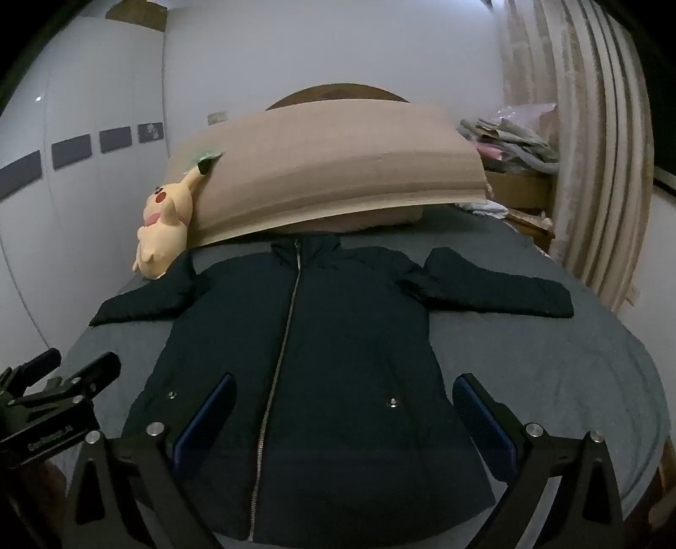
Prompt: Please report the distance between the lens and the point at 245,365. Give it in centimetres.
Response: Looks like 34.6 cm.

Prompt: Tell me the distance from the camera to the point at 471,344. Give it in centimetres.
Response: Roughly 37.4 cm.

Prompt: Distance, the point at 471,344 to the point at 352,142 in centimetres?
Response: I get 61.4 cm.

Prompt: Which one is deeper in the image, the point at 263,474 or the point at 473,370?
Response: The point at 473,370, I'd say.

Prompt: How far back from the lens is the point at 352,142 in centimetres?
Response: I'd estimate 64.6 cm.

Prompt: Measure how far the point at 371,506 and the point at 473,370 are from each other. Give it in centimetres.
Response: That's roughly 23.7 cm.

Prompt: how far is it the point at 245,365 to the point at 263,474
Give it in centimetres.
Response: Roughly 17.0 cm in a straight line.

